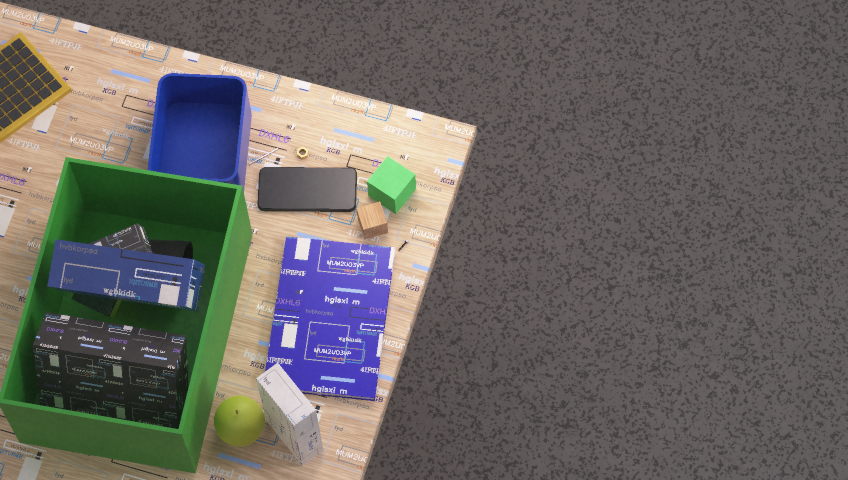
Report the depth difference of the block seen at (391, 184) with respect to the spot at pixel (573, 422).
-56 cm
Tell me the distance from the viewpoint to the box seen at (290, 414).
316 cm
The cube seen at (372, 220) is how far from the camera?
342 cm
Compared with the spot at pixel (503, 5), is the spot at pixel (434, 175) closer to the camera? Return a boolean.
true
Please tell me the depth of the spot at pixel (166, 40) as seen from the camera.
432 cm
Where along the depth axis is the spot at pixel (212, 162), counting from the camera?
350 cm
